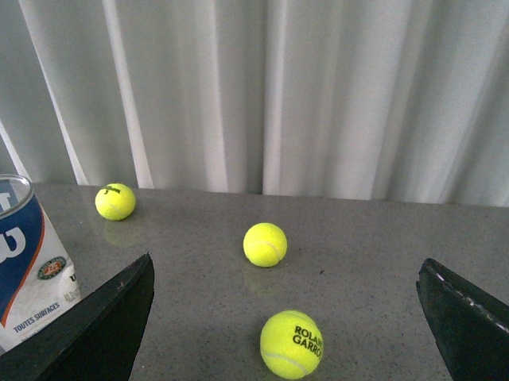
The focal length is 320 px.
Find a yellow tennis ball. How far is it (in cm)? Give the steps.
Pixel: (290, 340)
Edge pixels: (263, 358), (319, 330)
Size in pixels = √((319 − 263)² + (358 − 330)²) = 63 px
True size ≈ 6.4 cm
Distance from the camera = focal length × true size / size in pixels = 320 × 6.4 / 63 = 32.5 cm
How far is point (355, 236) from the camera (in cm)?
56.6
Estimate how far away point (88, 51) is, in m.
0.584
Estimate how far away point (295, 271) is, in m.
0.489
